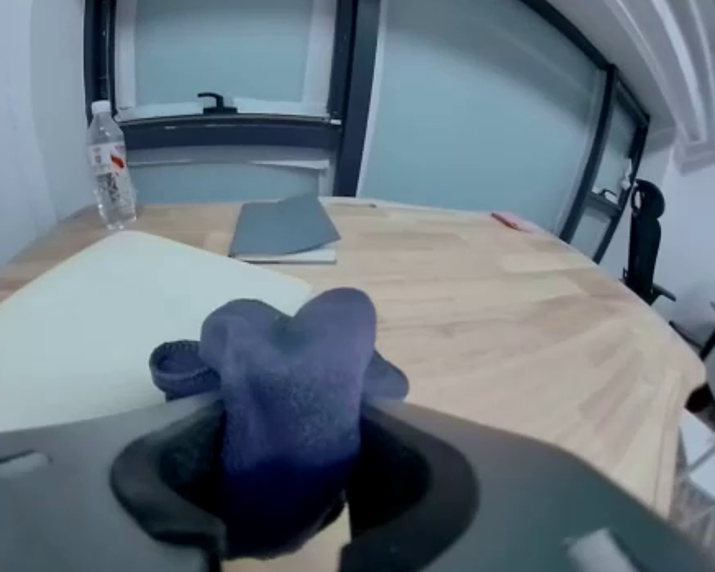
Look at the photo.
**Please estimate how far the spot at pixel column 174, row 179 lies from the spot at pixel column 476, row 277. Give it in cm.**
99.9 centimetres

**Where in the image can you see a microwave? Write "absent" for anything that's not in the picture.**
absent

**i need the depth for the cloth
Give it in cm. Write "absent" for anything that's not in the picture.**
8.5 centimetres

